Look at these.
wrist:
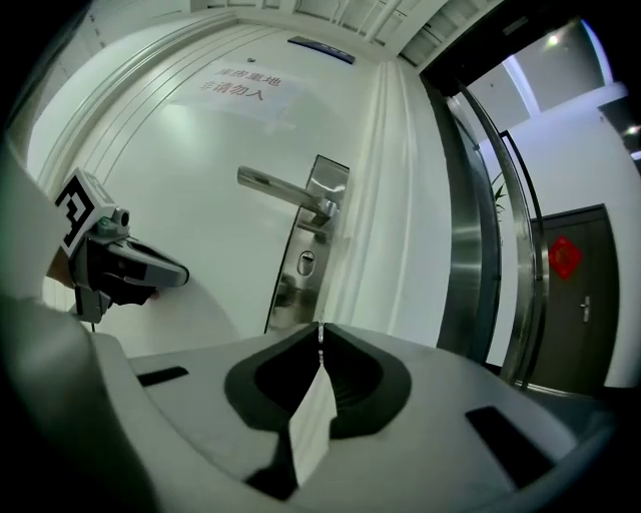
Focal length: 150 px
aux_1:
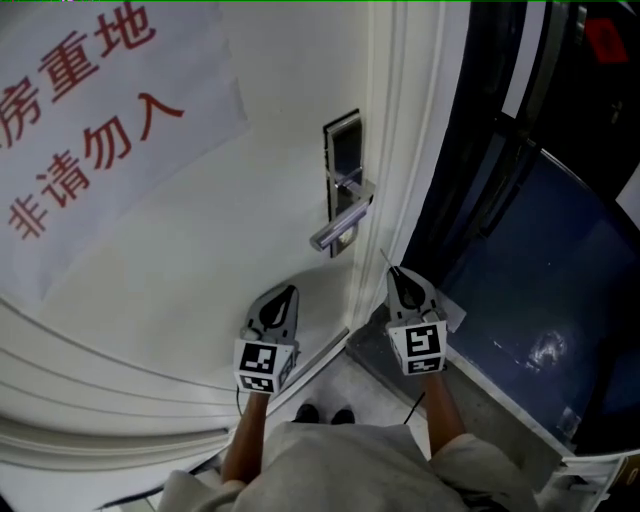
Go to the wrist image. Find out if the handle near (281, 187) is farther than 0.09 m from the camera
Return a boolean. true
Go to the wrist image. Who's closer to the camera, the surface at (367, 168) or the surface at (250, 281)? the surface at (250, 281)
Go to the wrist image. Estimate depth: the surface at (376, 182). 0.253 m
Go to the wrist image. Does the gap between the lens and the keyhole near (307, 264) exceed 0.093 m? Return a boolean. true
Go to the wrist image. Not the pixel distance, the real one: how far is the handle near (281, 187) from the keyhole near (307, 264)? 0.115 m
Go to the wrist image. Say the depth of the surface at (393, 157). 0.265 m
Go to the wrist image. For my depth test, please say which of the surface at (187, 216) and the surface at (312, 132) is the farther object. the surface at (312, 132)
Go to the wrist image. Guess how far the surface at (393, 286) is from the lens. 0.224 m
